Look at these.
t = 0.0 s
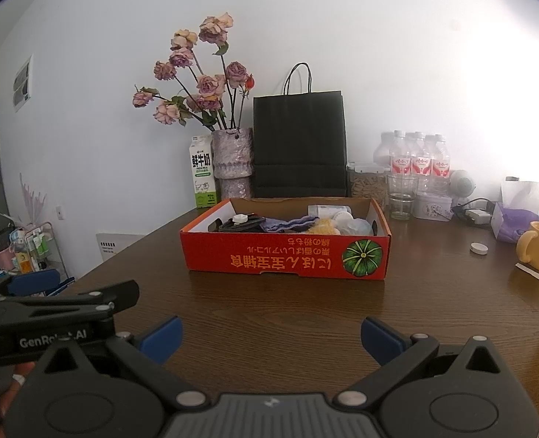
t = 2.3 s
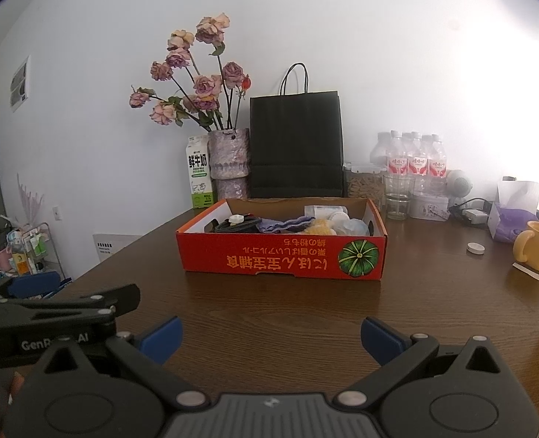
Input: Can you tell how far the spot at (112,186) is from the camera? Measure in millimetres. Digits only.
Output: 1113
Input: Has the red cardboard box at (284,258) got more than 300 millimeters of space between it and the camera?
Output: Yes.
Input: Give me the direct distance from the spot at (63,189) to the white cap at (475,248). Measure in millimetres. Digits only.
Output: 1795
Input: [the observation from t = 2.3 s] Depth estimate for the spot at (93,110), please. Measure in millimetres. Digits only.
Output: 1026
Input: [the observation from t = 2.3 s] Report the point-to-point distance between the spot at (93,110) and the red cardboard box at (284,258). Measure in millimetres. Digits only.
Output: 1208
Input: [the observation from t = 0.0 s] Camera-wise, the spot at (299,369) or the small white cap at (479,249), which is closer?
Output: spot at (299,369)
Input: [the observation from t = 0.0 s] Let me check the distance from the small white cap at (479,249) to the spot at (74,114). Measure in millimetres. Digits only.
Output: 1684
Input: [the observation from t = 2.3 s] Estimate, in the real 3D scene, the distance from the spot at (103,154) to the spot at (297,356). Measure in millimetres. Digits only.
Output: 1234
